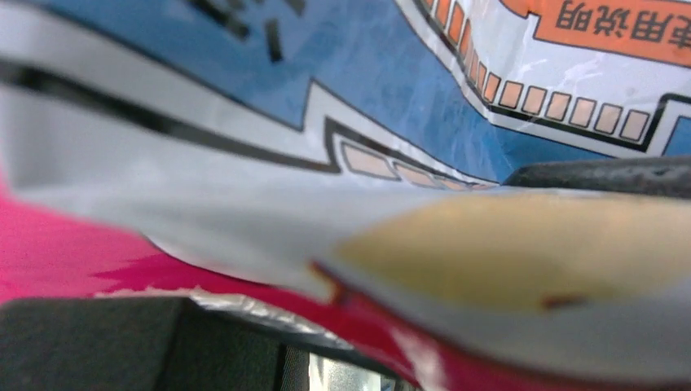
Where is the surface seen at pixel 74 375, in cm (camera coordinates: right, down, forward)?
(-2.3, 1.5, 2.9)

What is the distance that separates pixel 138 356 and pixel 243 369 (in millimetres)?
21

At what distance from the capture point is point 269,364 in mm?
53

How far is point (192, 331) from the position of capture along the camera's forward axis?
0.107 feet

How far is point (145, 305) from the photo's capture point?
3.3 centimetres

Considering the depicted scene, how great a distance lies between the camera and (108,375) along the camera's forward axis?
0.096ft

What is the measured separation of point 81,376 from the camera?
29 mm

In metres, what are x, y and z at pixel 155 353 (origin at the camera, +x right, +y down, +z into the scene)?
(-0.017, 0.014, 0.030)

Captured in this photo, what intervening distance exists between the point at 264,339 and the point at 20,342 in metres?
0.024

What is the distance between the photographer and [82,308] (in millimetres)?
34

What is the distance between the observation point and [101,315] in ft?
0.109

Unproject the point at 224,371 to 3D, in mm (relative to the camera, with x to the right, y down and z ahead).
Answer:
(-15, 21, 42)

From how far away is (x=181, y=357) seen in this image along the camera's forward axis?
3.1 centimetres

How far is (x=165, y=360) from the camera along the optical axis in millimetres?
30
